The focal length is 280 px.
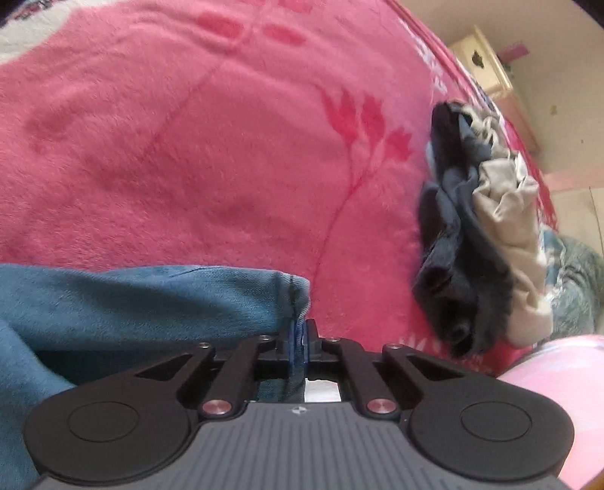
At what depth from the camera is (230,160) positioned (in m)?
0.164

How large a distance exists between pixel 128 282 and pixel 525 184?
35.7 cm

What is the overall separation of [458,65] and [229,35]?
0.569 m

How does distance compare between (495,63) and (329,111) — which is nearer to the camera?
(329,111)

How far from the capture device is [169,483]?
0.032m

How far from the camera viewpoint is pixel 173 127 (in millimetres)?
147

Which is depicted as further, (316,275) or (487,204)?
(487,204)

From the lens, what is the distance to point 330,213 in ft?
0.654

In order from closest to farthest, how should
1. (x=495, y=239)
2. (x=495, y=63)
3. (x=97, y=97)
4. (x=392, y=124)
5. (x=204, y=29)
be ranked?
(x=97, y=97) < (x=204, y=29) < (x=495, y=239) < (x=392, y=124) < (x=495, y=63)

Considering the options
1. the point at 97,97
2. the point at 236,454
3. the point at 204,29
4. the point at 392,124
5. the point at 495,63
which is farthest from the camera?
the point at 495,63

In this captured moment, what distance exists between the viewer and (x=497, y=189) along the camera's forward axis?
9.03 inches

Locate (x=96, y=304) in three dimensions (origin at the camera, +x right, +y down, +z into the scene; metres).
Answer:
(-0.086, 0.019, 0.095)

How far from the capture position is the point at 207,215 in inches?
6.01

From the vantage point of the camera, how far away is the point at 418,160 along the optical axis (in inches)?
10.94

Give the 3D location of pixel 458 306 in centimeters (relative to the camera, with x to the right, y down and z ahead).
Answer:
(14.2, 4.3, 22.3)

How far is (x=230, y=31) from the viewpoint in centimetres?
17.9

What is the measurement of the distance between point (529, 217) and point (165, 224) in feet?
1.086

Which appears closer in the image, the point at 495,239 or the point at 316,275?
the point at 316,275

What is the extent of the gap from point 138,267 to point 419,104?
1.213 ft

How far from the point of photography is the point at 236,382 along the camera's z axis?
0.066m

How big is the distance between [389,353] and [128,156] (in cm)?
16.1

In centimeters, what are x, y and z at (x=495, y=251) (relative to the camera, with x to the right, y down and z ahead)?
(18.0, -0.6, 21.5)

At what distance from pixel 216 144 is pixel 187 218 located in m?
0.053
